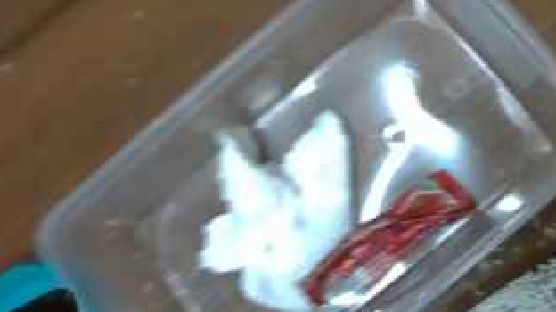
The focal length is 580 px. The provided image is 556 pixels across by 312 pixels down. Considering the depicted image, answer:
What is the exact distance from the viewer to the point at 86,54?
511 mm

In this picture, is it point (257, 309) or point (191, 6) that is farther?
point (191, 6)

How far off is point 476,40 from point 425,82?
1.97 inches

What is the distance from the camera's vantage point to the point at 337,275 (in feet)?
1.316

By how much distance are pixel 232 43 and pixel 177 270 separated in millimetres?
184

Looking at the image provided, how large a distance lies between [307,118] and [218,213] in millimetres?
101

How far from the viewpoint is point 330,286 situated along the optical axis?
40.3cm

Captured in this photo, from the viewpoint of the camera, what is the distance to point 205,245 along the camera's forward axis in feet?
1.514

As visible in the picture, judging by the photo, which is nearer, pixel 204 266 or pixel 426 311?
pixel 426 311

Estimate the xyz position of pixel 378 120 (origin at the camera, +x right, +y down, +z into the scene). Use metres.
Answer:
(0.077, -0.027, 0.432)

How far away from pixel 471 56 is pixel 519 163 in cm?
8.7

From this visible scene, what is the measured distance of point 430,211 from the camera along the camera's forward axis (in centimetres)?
40.1

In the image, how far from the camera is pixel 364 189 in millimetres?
430

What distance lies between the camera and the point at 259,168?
0.408 m

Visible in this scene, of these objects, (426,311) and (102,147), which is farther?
(102,147)

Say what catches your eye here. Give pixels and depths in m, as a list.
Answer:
- tub (150, 259): 0.478 m

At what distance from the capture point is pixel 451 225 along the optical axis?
0.408 metres

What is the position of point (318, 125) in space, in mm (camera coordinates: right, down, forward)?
(30, -23, 424)
